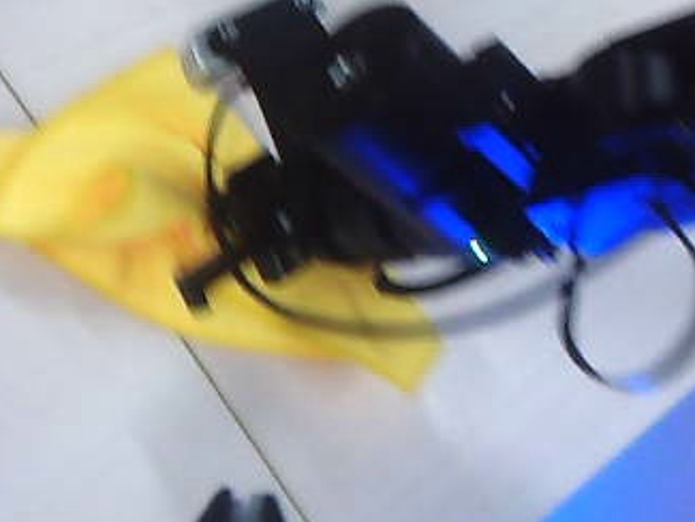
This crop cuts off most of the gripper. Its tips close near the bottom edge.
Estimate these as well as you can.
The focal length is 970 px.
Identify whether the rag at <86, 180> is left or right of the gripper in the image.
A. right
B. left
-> B
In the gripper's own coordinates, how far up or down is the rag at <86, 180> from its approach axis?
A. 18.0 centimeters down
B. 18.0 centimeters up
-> A
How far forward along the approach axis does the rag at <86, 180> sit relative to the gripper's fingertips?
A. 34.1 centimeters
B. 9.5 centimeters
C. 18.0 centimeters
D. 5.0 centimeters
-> A
